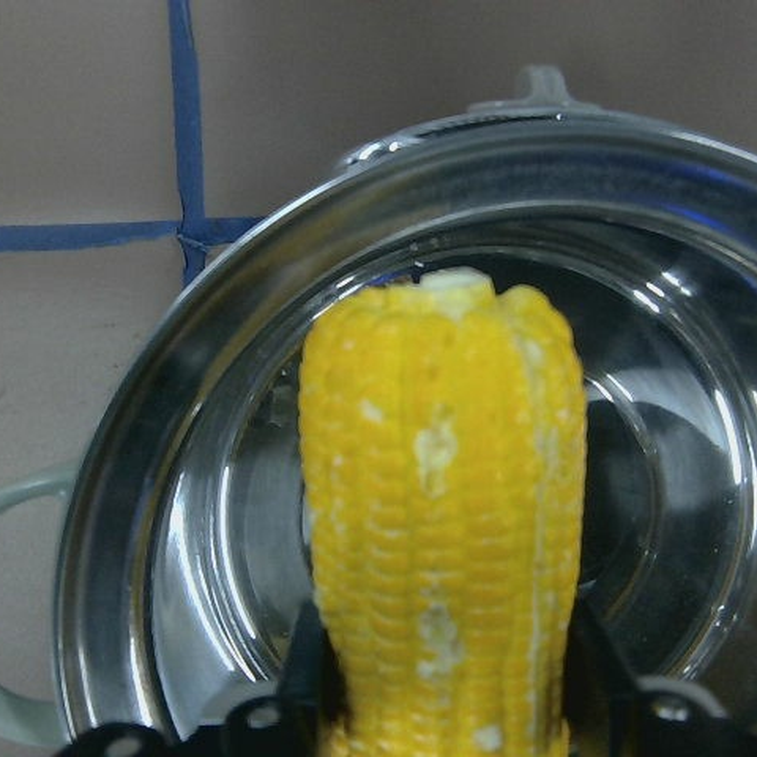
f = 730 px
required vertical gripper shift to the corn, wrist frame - 1.4 inches up.
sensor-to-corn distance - 5.1 inches.
